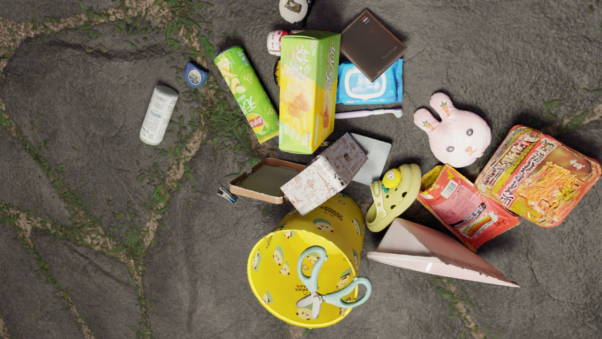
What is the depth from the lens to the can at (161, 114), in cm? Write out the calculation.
Opposite edges: (168, 86), (149, 144)
Real span across the view ≈ 15.3 cm
Span in the image = sqrt((168 - 149)^2 + (144 - 86)^2) = 61 px
Focal length ≈ 430 px
Distance from the camera = focal length * real span / span in the image = 430 * 15.3 / 61 = 107.9 cm
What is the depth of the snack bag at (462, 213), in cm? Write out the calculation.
Opposite edges: (423, 175), (501, 233)
Real span across the view ≈ 21.3 cm
Span in the image = sqrt((501 - 423)^2 + (233 - 175)^2) = 97 px
Distance from the camera = focal length * real span / span in the image = 430 * 21.3 / 97 = 94.4 cm
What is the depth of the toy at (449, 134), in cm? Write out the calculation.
Opposite edges: (416, 110), (483, 154)
Real span across the view ≈ 16.6 cm
Span in the image = sqrt((483 - 416)^2 + (154 - 110)^2) = 80 px
Distance from the camera = focal length * real span / span in the image = 430 * 16.6 / 80 = 89.2 cm
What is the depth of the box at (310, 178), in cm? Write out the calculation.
Opposite edges: (249, 197), (349, 133)
Real span across the view ≈ 25.8 cm
Span in the image = sqrt((349 - 249)^2 + (197 - 133)^2) = 119 px
Distance from the camera = focal length * real span / span in the image = 430 * 25.8 / 119 = 93.2 cm
